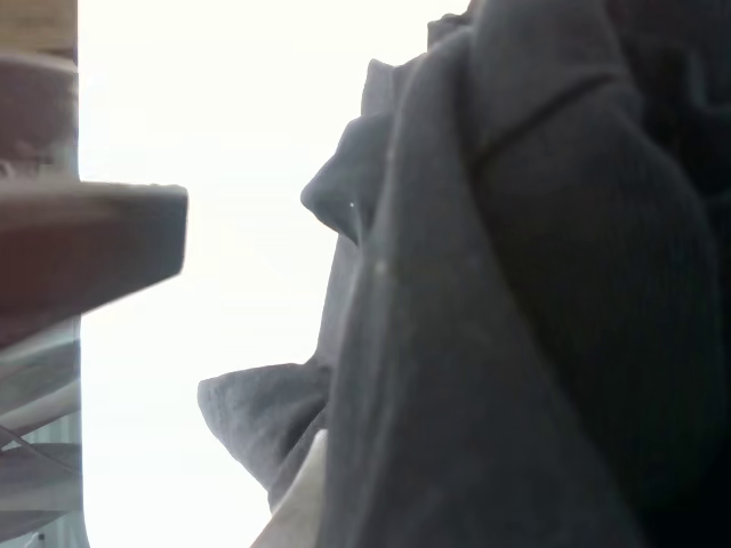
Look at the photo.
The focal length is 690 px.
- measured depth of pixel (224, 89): 333 mm
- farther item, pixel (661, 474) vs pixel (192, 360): pixel (192, 360)
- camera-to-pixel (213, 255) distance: 357 mm
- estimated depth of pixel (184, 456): 394 mm
